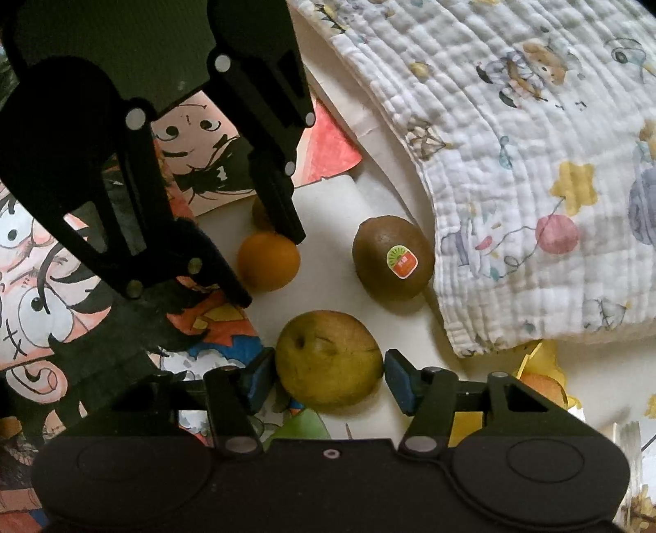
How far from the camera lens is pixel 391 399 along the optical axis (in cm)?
21.0

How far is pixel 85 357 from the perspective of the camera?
0.109m

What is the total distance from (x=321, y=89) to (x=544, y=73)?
0.190 metres

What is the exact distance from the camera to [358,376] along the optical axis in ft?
0.459

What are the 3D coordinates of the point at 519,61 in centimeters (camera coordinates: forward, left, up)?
(12.2, -11.4, 13.4)

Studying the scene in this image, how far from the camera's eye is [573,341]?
0.149m

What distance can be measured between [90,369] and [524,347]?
257 mm

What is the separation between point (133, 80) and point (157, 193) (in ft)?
0.134

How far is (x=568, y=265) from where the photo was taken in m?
0.135

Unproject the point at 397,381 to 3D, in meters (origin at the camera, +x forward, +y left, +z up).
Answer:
(0.122, -0.028, -0.041)

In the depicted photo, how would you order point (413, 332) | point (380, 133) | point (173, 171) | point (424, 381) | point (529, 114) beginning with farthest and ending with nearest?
point (413, 332), point (380, 133), point (173, 171), point (529, 114), point (424, 381)

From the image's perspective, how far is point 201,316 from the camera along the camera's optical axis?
150 millimetres

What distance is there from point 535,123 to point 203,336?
0.221 metres

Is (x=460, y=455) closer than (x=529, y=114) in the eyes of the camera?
Yes

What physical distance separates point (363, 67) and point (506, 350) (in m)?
0.237

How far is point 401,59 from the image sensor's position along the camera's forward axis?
0.170 m

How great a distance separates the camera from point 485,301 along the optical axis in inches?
6.95

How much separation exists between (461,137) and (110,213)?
0.635 feet

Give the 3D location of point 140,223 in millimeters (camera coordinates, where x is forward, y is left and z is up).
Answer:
(90, 66, 21)

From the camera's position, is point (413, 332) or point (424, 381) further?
point (413, 332)

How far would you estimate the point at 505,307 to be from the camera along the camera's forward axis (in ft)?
0.562

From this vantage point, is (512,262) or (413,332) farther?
(413,332)

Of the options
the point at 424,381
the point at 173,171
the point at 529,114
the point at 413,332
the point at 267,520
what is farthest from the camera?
the point at 413,332
